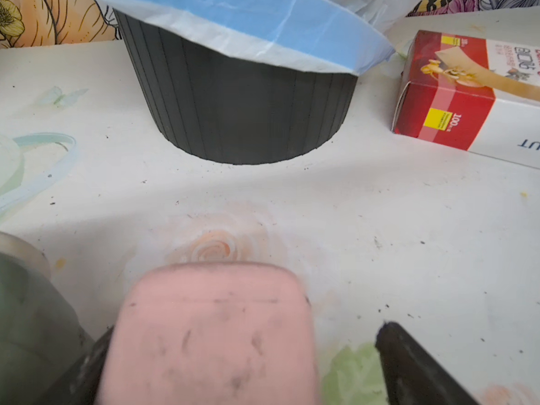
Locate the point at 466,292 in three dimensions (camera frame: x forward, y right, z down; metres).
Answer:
(0.173, 0.104, 0.044)

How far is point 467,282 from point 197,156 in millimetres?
189

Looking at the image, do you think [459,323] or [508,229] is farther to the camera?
[508,229]

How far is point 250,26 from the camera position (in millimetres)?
138

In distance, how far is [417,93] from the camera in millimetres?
227

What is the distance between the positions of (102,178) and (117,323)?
0.169m

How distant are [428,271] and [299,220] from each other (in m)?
0.077

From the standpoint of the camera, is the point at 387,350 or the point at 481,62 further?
the point at 481,62

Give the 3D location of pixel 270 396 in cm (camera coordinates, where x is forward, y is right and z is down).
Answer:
(7.1, 0.0, 3.9)

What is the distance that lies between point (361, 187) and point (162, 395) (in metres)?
0.179

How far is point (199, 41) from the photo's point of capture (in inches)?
5.43

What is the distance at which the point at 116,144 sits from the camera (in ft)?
0.800

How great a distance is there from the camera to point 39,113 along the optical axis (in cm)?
26.9

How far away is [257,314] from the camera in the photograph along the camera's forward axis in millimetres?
81

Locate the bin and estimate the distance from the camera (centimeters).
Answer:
[241, 107], 18.9 centimeters

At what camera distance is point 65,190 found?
21.2cm

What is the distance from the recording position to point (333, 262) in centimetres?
18.3

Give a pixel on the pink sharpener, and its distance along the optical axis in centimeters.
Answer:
(209,355), 7.5 centimeters

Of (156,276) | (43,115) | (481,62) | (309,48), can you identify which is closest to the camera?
(156,276)

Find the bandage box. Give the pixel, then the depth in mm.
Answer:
[513,103], 209 mm
